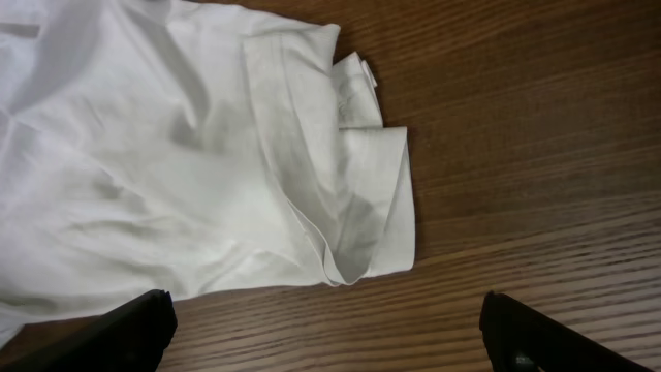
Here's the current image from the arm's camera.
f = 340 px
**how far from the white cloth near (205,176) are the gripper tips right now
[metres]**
0.171 m

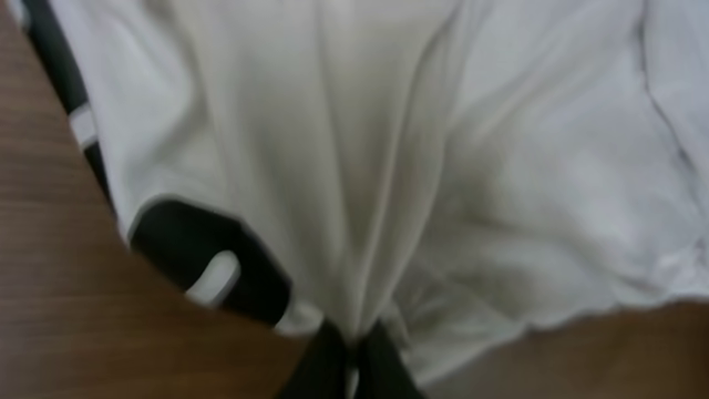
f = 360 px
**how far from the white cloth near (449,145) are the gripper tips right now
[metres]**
0.091 m

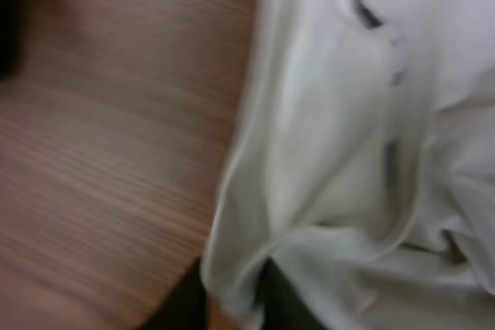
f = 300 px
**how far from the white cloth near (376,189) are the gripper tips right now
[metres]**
0.102 m

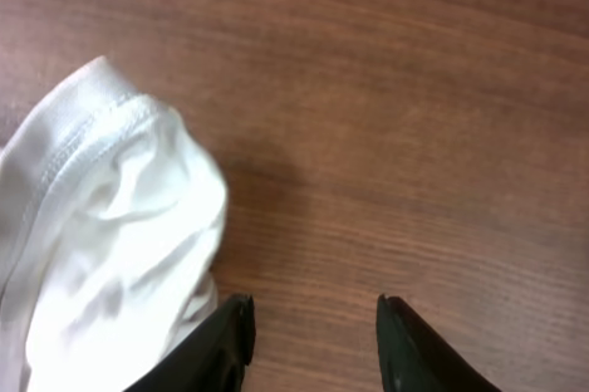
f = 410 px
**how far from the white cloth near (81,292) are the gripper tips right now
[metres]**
0.088 m

